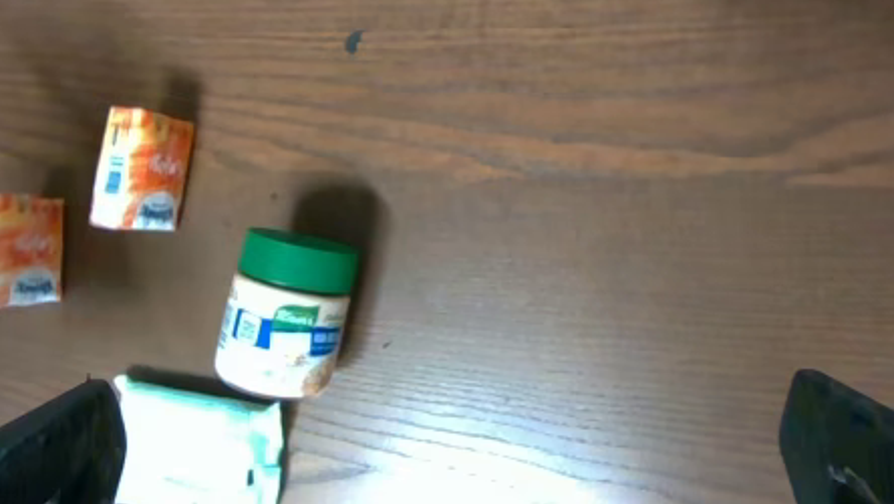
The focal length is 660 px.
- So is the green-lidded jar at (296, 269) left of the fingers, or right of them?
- Left
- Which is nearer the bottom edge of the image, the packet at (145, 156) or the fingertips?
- The fingertips
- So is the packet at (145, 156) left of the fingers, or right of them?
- Left
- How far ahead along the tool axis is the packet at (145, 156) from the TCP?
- 30.4 centimeters
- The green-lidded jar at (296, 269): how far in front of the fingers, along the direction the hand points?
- 22.9 centimeters
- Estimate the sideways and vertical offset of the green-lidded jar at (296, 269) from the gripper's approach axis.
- 7.8 centimeters left; 11.0 centimeters down
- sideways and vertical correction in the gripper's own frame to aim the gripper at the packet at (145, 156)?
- 18.5 centimeters left; 7.5 centimeters down
